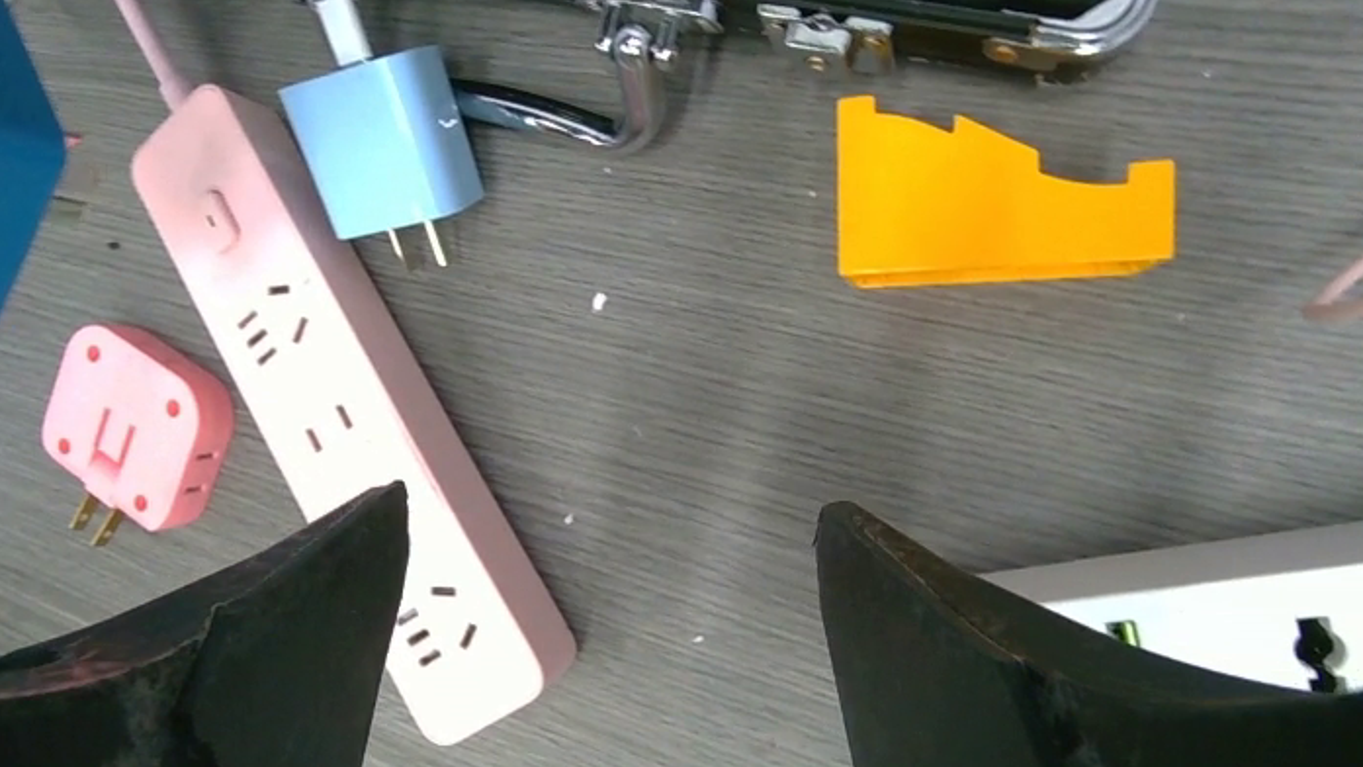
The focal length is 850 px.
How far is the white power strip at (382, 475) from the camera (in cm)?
24.7
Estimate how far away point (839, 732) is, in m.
0.22
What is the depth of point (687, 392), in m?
0.23
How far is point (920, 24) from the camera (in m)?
0.17
